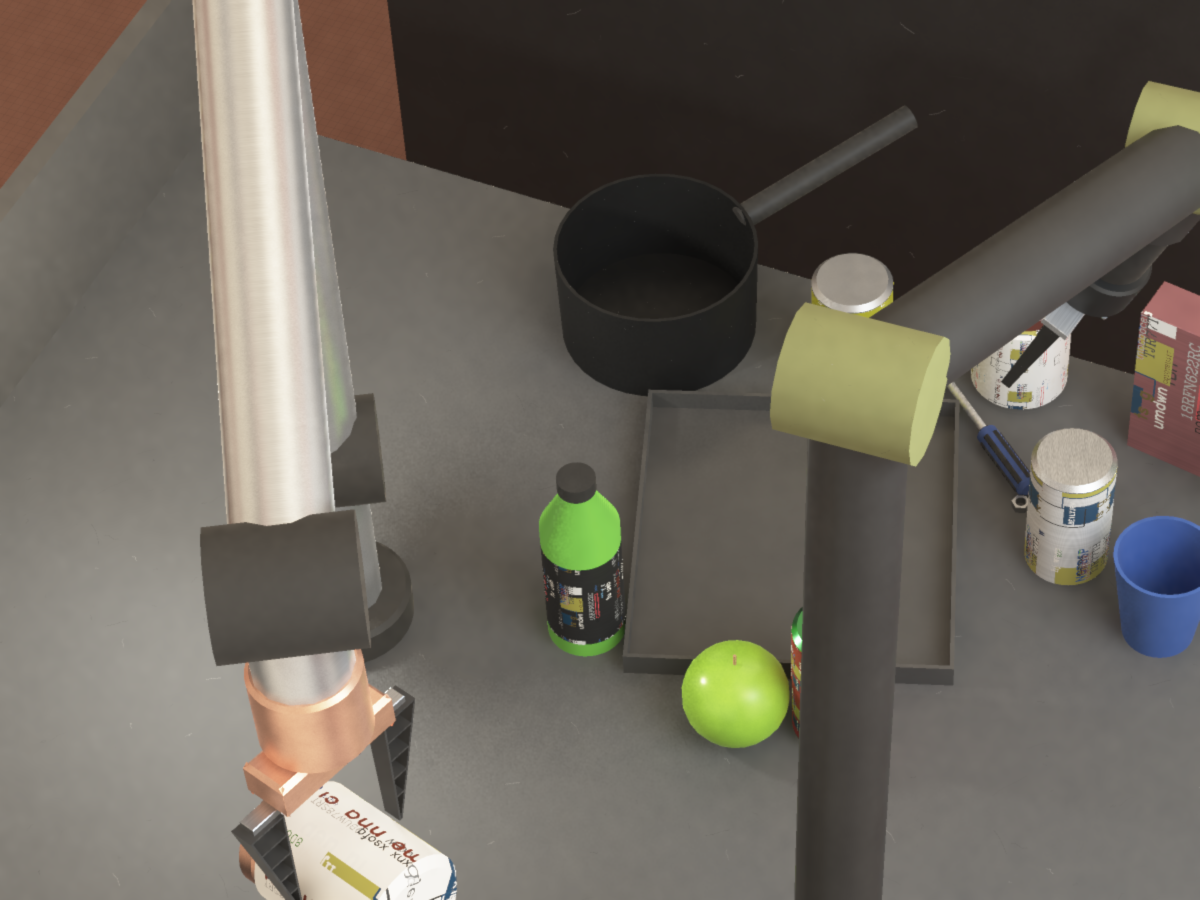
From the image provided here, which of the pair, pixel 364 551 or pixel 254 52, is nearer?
pixel 254 52

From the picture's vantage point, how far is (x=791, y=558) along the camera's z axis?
9.154ft

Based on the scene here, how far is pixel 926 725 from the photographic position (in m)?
2.68

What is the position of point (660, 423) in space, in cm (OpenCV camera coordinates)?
(5.0, -2.2, 288.9)

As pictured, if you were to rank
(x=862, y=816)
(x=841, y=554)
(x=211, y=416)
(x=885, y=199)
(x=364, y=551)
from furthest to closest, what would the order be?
(x=885, y=199) > (x=211, y=416) > (x=364, y=551) > (x=862, y=816) > (x=841, y=554)

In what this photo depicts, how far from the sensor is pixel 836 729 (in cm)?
209.2

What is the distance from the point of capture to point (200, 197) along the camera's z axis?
3.09 meters

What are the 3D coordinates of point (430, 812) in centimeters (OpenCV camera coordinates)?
(-12.8, 27.5, 264.9)

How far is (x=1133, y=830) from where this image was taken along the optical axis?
261.0 cm

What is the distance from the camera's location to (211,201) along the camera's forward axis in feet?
7.09

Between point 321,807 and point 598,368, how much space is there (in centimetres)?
75.7

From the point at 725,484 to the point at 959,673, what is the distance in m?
0.26

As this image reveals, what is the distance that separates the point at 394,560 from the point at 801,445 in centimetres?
35.5

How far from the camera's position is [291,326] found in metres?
2.11

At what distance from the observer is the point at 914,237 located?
341.3 centimetres

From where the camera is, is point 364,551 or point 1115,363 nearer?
point 364,551

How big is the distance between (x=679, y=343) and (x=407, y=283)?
0.28m
